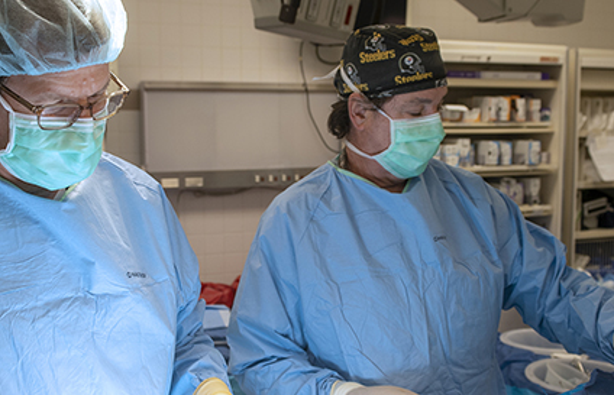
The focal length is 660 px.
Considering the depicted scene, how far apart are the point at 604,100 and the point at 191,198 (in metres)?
2.94

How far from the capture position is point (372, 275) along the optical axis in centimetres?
154

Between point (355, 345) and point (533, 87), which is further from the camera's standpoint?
point (533, 87)

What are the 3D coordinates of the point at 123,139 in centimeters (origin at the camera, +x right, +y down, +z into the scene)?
(-116, -37, 419)

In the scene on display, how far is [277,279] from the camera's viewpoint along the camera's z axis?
5.06ft

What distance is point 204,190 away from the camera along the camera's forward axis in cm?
435

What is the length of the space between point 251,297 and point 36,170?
59 centimetres

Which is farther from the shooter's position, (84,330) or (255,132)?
(255,132)

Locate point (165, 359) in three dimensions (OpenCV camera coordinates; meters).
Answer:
(-0.25, 0.29, 1.17)

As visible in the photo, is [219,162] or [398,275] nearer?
[398,275]

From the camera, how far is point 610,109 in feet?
15.4

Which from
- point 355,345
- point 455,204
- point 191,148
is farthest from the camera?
point 191,148

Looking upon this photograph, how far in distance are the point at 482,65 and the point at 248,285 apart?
10.8ft

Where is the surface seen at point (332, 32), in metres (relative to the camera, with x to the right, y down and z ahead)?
(0.07, -0.45, 1.83)

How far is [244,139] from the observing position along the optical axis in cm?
433

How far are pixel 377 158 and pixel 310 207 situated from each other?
219mm

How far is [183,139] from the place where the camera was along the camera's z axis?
4165 mm

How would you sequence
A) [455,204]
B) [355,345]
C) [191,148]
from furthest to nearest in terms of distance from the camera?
[191,148] → [455,204] → [355,345]

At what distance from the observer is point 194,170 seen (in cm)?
420

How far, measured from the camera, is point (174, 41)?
4.25 metres

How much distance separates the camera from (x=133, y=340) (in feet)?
3.69

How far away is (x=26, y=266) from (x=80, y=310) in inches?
4.5

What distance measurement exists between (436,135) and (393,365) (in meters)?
0.59
